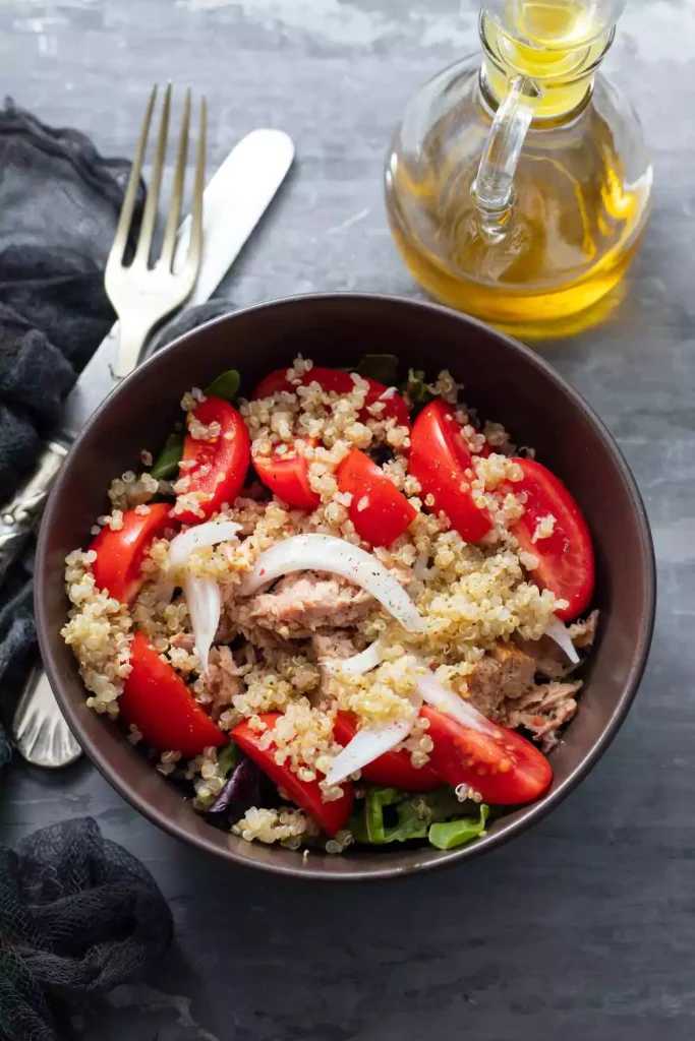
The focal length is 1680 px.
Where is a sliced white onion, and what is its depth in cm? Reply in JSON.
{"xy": [336, 564], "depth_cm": 45.1}
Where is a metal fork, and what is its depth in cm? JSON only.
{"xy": [137, 322], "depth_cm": 51.4}
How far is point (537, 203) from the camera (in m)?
0.500
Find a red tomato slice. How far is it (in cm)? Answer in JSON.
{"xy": [562, 543], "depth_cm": 46.4}
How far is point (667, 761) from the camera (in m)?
0.507
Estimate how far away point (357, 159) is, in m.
0.542
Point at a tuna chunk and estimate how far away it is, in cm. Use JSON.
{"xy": [306, 606], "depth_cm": 44.9}
